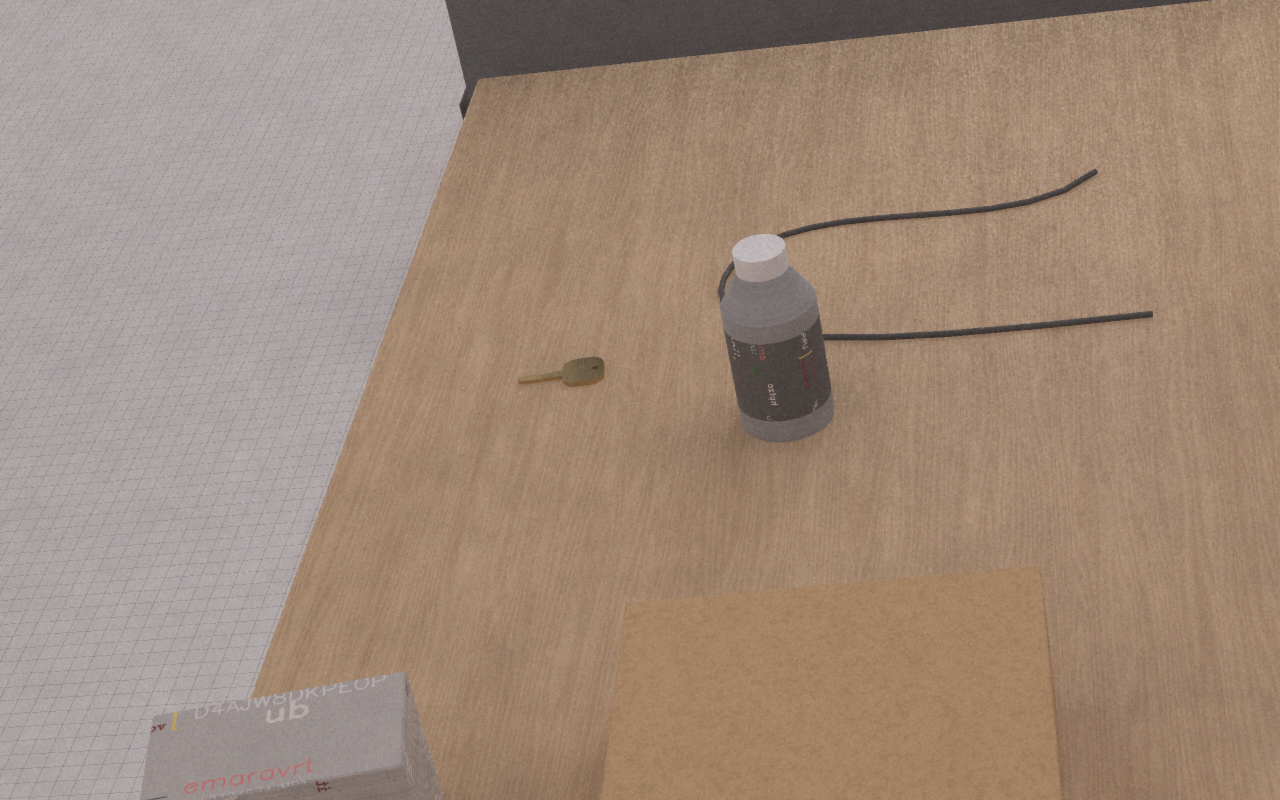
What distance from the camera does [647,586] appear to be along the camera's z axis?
1.339 metres

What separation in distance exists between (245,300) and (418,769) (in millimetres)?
2169

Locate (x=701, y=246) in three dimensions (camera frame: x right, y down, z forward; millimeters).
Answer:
(40, -101, 1628)

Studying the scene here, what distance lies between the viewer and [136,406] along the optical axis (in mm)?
3102

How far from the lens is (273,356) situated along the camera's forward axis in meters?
3.144

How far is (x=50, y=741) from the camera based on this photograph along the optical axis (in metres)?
2.579

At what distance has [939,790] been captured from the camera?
1052 millimetres

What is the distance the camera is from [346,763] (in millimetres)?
1135

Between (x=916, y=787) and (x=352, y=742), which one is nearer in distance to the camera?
(x=916, y=787)

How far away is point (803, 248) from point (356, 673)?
452 mm

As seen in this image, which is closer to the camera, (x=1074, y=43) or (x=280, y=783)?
(x=280, y=783)

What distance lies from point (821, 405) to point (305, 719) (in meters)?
0.395

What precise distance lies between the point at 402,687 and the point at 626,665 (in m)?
0.108

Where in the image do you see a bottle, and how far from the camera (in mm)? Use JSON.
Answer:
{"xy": [775, 344], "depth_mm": 1389}

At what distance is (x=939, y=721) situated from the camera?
1088 mm

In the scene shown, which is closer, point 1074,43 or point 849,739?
point 849,739

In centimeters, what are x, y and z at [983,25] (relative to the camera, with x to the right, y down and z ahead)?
(25.2, -27.5, 182.0)

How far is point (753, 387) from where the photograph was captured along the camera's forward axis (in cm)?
141.1
